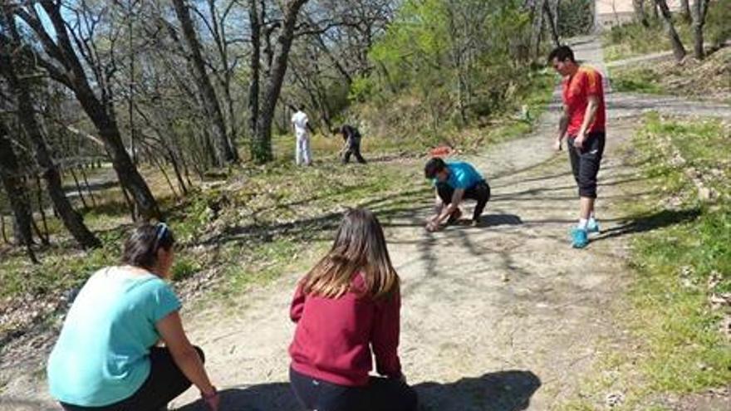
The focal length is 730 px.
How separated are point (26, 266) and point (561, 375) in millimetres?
11331

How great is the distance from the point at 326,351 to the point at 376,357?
0.36m

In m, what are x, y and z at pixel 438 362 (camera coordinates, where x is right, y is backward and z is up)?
(0.49, -4.91, -1.05)

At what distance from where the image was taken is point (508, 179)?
35.3ft

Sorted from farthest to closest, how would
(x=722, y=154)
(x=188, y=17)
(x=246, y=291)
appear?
(x=188, y=17), (x=722, y=154), (x=246, y=291)

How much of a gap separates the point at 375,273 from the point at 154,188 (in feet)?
104

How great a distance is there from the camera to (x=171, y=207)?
1655cm

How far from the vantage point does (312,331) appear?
3.72 meters

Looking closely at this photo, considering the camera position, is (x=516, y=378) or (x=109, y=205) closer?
(x=516, y=378)

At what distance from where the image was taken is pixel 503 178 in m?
10.9

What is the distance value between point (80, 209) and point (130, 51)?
34.5 ft

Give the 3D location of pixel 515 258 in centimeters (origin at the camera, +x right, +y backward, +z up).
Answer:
(138, -671, -49)

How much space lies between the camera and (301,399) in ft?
12.7

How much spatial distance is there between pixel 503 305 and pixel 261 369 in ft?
6.27

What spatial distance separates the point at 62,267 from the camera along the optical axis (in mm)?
11273

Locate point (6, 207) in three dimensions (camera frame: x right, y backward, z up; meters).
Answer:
(-13.25, -26.98, -0.06)

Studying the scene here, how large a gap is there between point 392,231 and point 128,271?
16.0ft

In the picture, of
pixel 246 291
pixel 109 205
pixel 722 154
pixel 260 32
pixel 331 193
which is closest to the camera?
pixel 246 291

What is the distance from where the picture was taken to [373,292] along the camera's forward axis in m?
3.69

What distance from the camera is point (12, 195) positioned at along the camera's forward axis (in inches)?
616

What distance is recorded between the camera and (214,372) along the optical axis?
530 cm

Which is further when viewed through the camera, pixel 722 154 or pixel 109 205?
pixel 109 205

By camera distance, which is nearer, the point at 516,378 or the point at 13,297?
the point at 516,378
